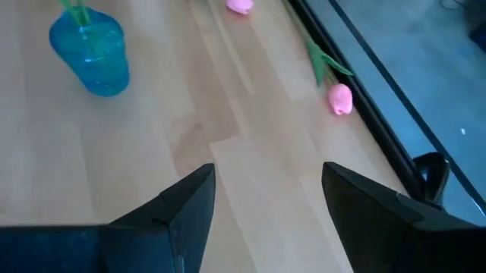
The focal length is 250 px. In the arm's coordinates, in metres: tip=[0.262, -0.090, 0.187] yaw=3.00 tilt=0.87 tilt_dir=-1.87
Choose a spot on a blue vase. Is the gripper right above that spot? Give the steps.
Blue vase: at (89, 51)
Going straight down, the gripper lands at: (220, 233)
Gap right in the image ≈ -0.150 m
Gap up in the image ≈ 0.158 m
Image right, in the arm's axes = (cos(yaw), sin(yaw)) = (cos(3.00), sin(3.00)) = (-0.990, 0.141)
Image up, in the arm's axes = (-sin(yaw), cos(yaw)) = (-0.141, -0.990)
Move = gap right * image right + gap up * image up = -0.150 * (-0.990, 0.141) + 0.158 * (-0.141, -0.990) = (0.126, -0.178) m
Goal = tip + move = (0.262, -0.090) + (0.126, -0.178) = (0.388, -0.268) m
Length of the move = sqrt(0.126^2 + (-0.178)^2) = 0.218 m
Lined up (within 0.02 m)? 0.218 >= 0.02, so no
